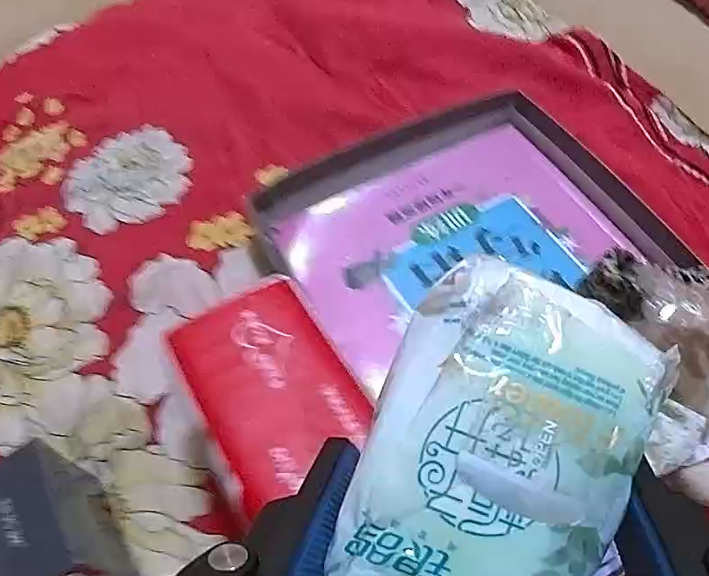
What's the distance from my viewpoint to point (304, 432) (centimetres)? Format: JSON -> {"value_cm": 21.4}
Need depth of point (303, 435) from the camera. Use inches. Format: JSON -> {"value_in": 8.4}
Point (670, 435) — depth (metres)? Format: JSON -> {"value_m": 0.212}
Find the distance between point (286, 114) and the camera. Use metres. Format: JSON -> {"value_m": 0.436}
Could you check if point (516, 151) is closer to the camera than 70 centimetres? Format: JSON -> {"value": true}
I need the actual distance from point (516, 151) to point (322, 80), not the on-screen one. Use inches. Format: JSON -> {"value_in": 7.1}
